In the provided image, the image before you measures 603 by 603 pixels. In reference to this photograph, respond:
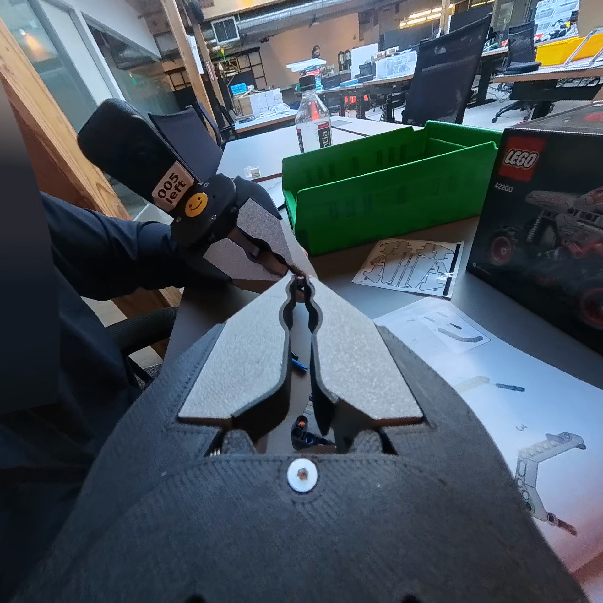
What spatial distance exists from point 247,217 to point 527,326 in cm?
26.2

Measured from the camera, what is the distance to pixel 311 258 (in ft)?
1.265

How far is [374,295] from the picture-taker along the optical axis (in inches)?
11.60

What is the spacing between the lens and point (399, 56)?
2.920 meters

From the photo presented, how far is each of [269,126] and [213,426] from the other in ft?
11.310

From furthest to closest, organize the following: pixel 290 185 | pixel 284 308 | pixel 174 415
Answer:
pixel 290 185 > pixel 284 308 > pixel 174 415

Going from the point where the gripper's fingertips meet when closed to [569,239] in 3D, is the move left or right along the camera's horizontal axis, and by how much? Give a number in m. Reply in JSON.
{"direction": "right", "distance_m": 0.199}

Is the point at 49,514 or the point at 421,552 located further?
the point at 49,514

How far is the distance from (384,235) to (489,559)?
0.376m

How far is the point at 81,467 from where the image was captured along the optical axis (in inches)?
8.92

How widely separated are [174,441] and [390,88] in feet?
13.380

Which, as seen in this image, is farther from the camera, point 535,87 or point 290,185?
point 535,87

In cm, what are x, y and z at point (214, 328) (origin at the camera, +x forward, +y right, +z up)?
(9.4, -3.2, -1.0)

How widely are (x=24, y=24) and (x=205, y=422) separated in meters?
5.070

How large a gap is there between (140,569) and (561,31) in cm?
614.2

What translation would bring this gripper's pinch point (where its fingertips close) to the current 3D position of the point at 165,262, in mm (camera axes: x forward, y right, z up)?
(205, -193, 41)

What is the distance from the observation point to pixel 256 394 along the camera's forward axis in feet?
0.228

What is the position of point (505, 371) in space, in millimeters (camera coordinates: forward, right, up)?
(191, 155, -53)

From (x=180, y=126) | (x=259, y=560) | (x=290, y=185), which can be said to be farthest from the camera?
(x=180, y=126)

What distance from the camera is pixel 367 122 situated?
1.219 m

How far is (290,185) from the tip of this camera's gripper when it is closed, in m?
0.401

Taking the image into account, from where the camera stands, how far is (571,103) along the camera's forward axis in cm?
319.1

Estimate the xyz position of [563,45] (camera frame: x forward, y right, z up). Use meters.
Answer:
(1.534, 1.587, 1.555)

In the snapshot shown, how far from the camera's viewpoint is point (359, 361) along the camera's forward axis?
0.081 m

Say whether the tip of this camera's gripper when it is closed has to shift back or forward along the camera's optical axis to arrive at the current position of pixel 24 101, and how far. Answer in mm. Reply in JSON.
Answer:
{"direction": "forward", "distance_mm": 465}

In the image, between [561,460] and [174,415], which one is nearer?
[174,415]

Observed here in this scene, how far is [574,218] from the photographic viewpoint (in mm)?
181
